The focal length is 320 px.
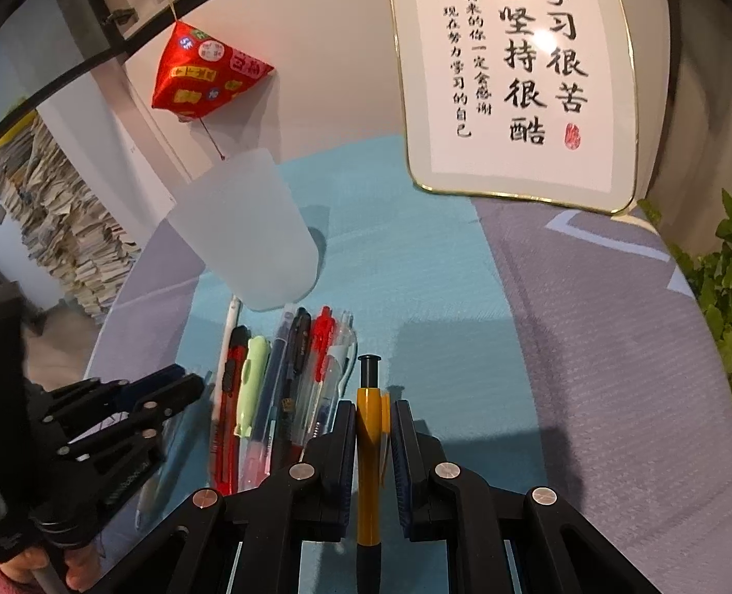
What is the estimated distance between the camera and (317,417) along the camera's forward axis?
0.158m

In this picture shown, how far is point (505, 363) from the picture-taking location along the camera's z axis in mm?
156

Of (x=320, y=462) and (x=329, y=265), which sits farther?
(x=329, y=265)

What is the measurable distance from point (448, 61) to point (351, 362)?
0.237 meters

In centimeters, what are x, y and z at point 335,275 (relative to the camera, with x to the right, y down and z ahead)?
(-2.2, -1.6, 22.9)

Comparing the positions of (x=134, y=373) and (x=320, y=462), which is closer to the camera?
(x=320, y=462)

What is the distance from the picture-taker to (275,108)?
50.4 centimetres

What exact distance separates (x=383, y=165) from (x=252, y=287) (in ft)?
0.631

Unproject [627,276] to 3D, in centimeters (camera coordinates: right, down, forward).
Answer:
(17.6, -1.9, 16.1)

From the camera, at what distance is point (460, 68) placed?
0.194 meters

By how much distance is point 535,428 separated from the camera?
5.12 inches

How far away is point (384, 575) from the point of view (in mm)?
105

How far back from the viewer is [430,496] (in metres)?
0.067

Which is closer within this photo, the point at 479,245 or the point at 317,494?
the point at 317,494

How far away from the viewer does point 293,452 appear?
146mm

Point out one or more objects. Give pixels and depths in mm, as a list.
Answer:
- framed calligraphy board [519, 88]: 183 mm

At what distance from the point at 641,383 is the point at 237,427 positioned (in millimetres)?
237

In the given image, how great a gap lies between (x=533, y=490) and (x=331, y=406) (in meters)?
0.123
